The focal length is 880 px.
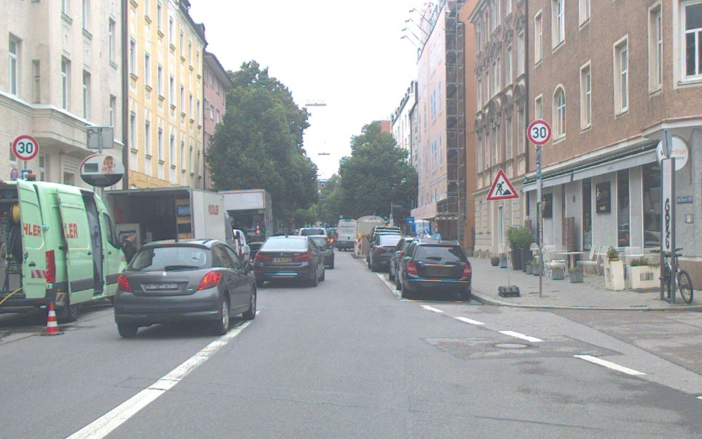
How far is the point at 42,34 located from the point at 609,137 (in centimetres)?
2041

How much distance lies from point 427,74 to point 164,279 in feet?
184

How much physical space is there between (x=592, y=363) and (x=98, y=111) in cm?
3208

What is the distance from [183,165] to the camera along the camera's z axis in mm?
63934

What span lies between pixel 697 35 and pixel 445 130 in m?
37.4

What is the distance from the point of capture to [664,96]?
21.1m

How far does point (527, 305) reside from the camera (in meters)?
19.4

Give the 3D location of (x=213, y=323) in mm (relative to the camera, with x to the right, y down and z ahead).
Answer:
(-2092, 1518, 13583)

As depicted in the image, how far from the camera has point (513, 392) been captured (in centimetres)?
867

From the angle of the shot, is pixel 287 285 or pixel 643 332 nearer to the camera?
pixel 643 332

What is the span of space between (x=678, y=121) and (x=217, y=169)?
49.4m

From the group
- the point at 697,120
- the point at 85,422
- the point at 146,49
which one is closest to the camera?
the point at 85,422

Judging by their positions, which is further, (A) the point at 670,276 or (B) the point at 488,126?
(B) the point at 488,126

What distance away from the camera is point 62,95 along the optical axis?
3406cm

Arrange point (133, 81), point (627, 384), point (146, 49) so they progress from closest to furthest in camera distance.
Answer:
point (627, 384) → point (133, 81) → point (146, 49)

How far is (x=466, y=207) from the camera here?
57.0 metres

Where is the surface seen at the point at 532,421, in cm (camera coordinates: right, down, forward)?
(152, 162, 729)

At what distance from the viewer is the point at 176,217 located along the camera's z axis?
32133 millimetres

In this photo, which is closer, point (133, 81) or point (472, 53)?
point (133, 81)

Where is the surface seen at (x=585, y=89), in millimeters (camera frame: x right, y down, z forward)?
(8121, -4315, 30102)

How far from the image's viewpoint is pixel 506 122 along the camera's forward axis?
43499 millimetres

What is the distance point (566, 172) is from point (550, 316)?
15886 millimetres

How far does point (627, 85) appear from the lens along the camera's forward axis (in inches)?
1010
